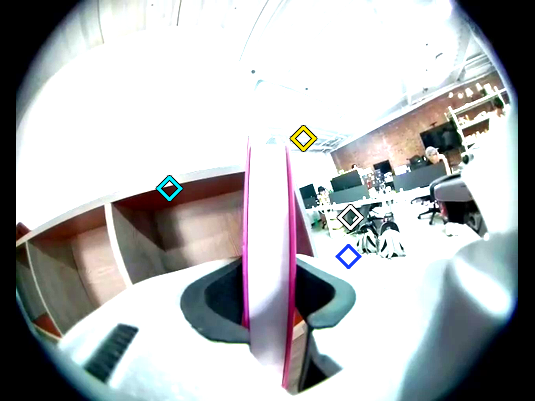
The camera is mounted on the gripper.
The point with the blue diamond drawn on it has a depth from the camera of 1.58 meters.
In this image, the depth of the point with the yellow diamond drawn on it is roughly 3.58 meters.
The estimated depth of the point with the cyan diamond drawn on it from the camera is 0.12 meters.
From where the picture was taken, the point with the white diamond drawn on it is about 2.35 meters away.
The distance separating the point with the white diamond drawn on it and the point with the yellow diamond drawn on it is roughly 2.81 meters.
